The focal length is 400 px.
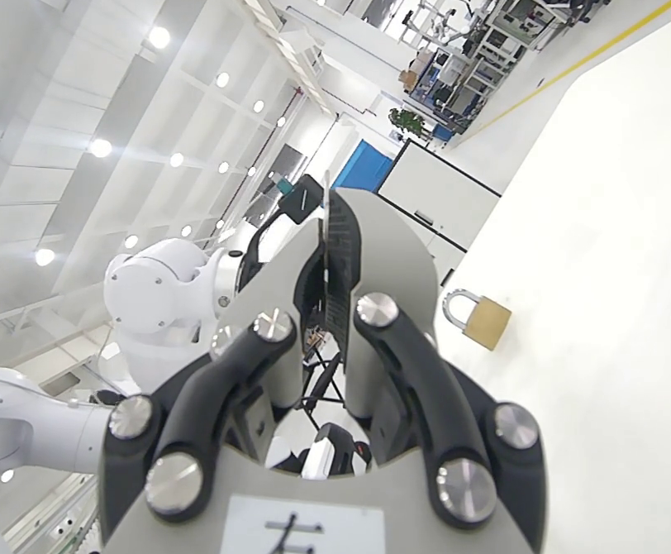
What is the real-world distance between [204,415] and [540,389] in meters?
0.342

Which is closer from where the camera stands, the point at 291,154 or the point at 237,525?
the point at 237,525

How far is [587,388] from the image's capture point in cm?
29.9

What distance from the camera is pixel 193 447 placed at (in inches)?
2.90

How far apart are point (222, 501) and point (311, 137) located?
7654mm

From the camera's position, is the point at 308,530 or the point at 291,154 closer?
the point at 308,530

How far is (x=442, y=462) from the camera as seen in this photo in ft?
0.243

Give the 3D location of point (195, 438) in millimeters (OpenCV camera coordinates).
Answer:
(-25, 30, 75)

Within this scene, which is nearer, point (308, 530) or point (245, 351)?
point (308, 530)

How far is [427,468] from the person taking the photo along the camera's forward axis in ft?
0.246

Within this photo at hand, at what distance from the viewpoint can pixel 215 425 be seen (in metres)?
0.078

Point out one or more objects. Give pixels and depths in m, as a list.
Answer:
- padlock [481,317]: 0.462 m

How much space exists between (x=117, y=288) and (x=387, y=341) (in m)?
0.540

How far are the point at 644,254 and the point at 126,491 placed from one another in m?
0.358

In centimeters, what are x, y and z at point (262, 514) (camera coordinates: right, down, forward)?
(-1.1, 3.8, 6.7)

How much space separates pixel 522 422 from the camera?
0.087m

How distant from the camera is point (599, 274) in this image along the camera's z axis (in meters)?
0.342

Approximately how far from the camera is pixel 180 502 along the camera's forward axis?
6.6 centimetres
